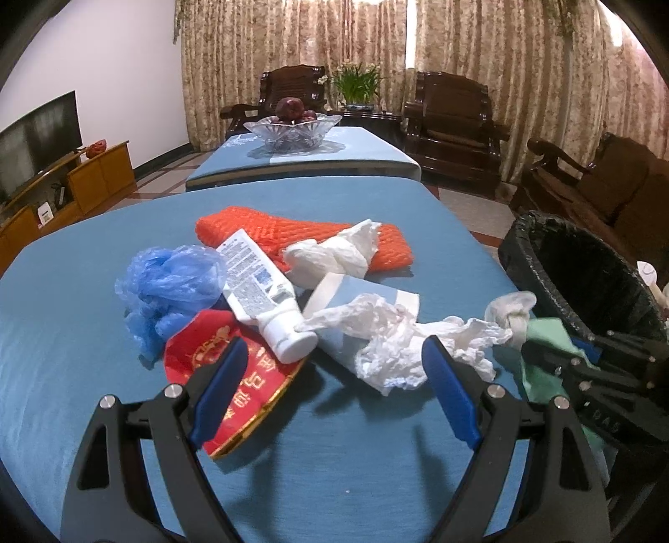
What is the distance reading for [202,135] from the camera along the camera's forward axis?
297.1 cm

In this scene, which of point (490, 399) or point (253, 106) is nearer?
point (490, 399)

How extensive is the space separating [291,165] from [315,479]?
0.57 m

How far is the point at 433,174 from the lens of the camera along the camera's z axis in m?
1.84

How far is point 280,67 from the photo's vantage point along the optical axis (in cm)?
214.7

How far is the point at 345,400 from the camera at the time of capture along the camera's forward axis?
15.3 centimetres

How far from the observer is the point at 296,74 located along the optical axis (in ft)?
6.75

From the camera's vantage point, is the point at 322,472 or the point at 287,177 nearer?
the point at 322,472

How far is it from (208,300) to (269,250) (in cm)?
6.9

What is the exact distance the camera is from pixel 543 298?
0.612 feet

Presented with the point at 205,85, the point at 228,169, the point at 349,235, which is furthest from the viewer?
the point at 205,85

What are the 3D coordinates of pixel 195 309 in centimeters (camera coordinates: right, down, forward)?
(-10.1, 2.5, 16.6)

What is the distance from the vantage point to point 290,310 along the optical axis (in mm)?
156

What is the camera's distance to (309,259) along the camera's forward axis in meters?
0.19

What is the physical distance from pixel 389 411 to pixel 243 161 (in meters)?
0.62

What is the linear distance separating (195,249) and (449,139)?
2054mm

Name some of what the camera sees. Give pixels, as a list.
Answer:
- desk [63,333]

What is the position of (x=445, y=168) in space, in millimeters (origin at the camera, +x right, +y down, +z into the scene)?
(833, -807, 1715)
